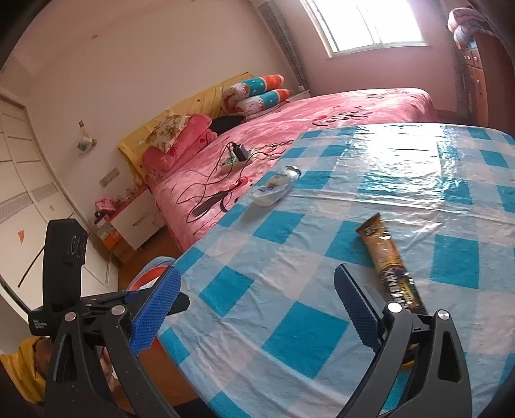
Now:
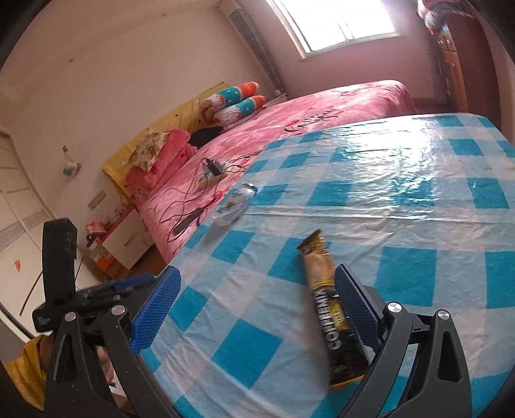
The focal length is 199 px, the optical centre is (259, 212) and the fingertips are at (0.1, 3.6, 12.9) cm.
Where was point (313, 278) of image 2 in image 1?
[379, 258]
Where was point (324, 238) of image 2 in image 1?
[383, 222]
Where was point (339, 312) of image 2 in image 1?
[407, 291]
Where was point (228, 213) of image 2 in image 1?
[272, 193]
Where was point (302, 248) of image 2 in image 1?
[362, 230]
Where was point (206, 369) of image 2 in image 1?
[255, 360]
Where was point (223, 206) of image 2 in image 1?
[264, 186]
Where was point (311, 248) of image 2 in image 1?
[373, 230]
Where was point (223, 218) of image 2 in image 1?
[267, 197]
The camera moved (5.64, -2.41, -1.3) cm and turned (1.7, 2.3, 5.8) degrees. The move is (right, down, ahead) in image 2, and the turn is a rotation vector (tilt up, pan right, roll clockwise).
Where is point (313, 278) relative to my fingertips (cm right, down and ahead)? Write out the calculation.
Match in image 1: (379, 258)
Lens distortion: too large to triangulate
Depth by eye ≈ 16.6 cm
Right of the camera ≈ 4.8 cm
Down from the camera ≈ 5.9 cm
Offset = (right, down, depth) − fingertips = (4.8, 5.9, 16.6) − (0.1, 3.6, 12.9) = (4.7, 2.3, 3.7) cm
Between the fingers? no
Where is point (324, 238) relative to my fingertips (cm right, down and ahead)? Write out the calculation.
Match in image 1: (383, 222)
Lens distortion: too large to triangulate
Depth by eye ≈ 21.0 cm
Right of the camera ≈ 7.2 cm
Down from the camera ≈ 2.9 cm
Offset = (right, down, depth) − fingertips = (7.2, 2.9, 21.0) − (0.1, 3.6, 12.9) = (7.1, -0.7, 8.1) cm
Between the fingers? no
